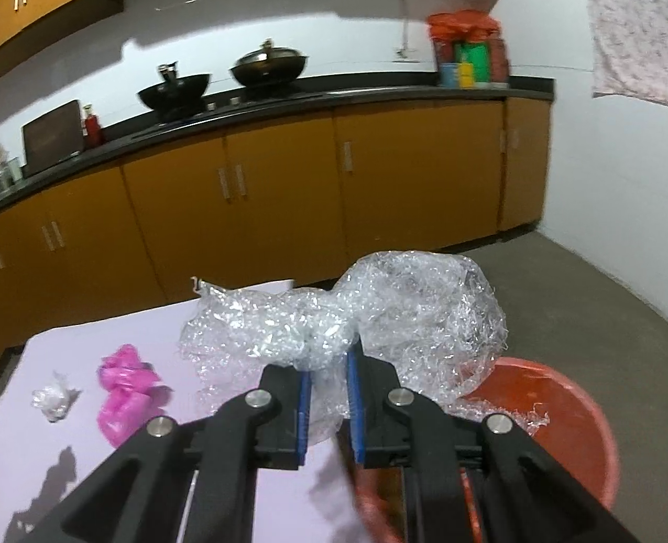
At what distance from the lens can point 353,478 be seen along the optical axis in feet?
0.807

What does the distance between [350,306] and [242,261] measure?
111.8 centimetres

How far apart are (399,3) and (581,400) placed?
1.902m

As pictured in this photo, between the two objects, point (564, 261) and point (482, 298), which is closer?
point (482, 298)

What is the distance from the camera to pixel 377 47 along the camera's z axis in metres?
1.395

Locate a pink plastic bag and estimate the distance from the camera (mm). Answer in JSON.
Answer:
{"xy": [130, 393], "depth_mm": 286}

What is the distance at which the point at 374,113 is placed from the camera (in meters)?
1.042

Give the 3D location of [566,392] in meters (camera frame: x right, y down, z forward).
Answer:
(0.273, 0.145, 0.286)

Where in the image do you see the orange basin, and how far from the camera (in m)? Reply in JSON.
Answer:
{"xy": [561, 419], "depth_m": 0.287}

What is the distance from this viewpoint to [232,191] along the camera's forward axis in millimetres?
1044

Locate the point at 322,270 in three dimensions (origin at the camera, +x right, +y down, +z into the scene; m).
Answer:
(-0.044, -0.005, 1.297)

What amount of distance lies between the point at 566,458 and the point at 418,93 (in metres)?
1.171

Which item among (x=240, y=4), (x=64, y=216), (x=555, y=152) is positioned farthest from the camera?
(x=555, y=152)

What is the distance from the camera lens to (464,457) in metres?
0.064

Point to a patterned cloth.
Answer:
[661,15]

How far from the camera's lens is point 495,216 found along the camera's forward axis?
1.416 meters

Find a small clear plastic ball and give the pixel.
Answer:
(50,396)

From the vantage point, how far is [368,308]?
12.2 centimetres

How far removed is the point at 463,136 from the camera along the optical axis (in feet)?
3.822

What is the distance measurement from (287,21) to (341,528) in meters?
1.777
